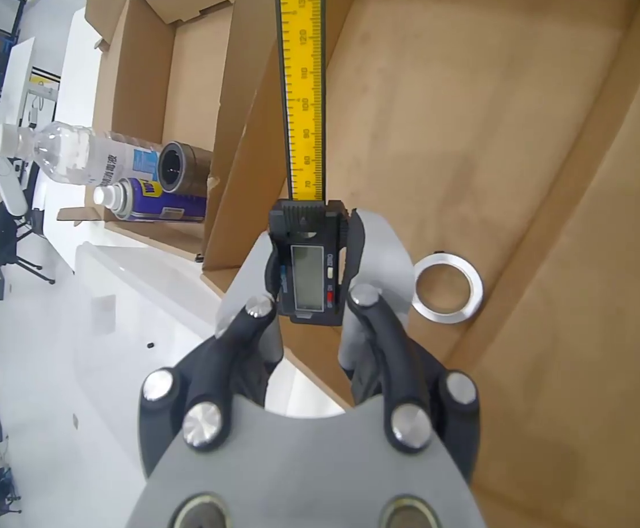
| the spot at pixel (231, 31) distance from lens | 0.21 metres |
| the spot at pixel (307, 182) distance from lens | 0.11 metres |
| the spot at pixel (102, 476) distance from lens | 2.26 metres |
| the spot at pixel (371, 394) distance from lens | 0.07 metres |
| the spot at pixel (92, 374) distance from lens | 0.36 metres |
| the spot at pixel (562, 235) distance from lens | 0.12 metres |
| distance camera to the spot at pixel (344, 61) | 0.23 metres |
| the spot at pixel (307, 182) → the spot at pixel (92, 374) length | 0.44 metres |
